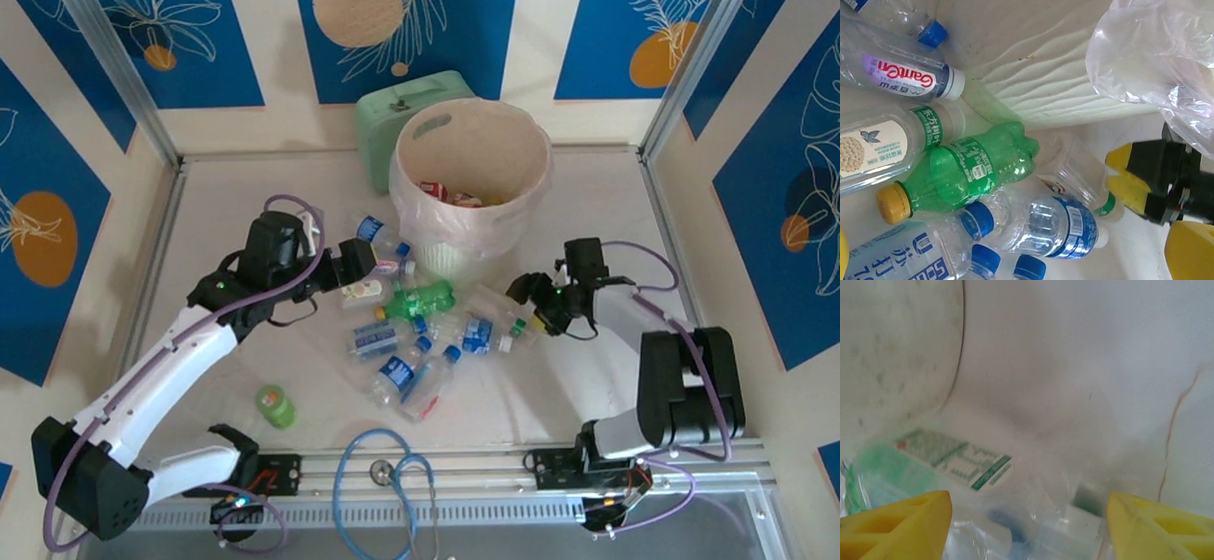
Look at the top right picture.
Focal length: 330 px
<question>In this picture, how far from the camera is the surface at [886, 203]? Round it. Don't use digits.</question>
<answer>Ten inches</answer>
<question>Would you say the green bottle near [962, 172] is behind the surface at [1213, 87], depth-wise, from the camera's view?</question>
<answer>Yes</answer>
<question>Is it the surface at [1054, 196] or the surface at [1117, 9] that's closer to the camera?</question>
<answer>The surface at [1117, 9]</answer>
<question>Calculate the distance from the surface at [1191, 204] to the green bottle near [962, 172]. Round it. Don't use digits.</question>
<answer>Ten inches</answer>
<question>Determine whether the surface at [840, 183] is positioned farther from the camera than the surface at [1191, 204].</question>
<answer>No</answer>
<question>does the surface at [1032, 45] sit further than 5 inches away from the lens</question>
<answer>Yes</answer>
